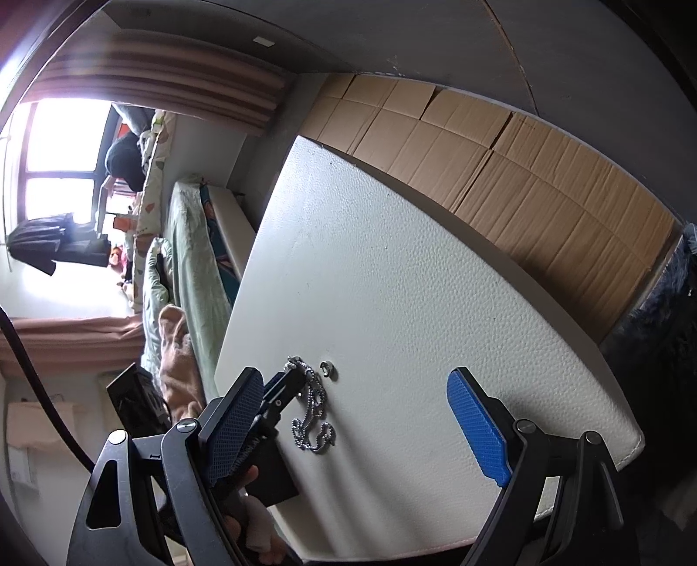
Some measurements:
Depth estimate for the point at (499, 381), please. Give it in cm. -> 11.1 cm
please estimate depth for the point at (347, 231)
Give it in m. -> 0.188 m
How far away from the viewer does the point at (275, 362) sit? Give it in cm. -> 26.9 cm
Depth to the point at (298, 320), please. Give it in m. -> 0.236 m
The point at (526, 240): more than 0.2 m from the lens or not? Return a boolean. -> True
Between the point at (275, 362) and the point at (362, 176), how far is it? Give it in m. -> 0.199 m
